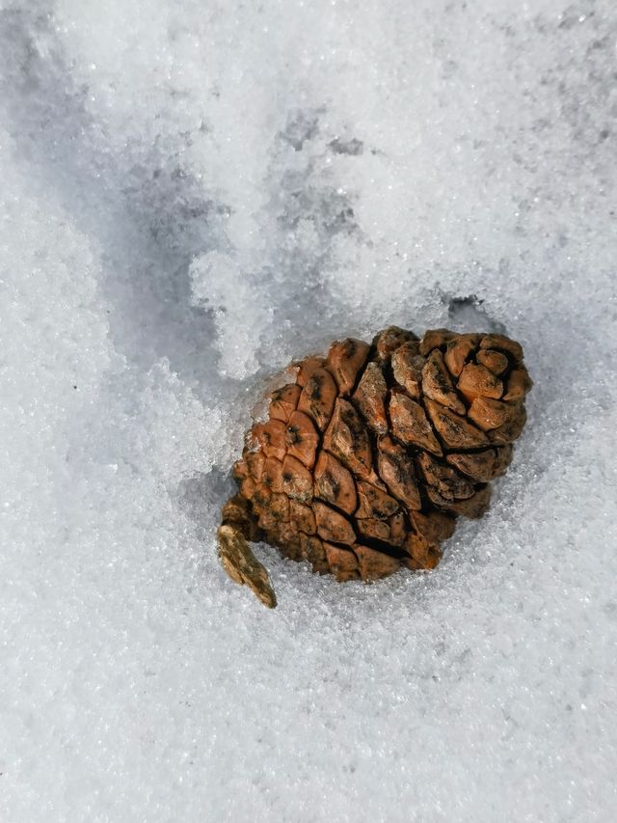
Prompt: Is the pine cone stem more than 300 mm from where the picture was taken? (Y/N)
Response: N

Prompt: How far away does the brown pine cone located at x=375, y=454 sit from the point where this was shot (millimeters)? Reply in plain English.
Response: Maybe 174 mm.

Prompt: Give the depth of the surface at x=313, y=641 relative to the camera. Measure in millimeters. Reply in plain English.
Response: That's 202 mm.

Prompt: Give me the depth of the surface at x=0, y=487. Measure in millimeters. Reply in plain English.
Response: Looks like 203 mm.

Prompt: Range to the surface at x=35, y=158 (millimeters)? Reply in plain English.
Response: Looks like 200 mm.

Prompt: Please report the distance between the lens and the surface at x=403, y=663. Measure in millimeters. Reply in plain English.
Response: Roughly 201 mm.

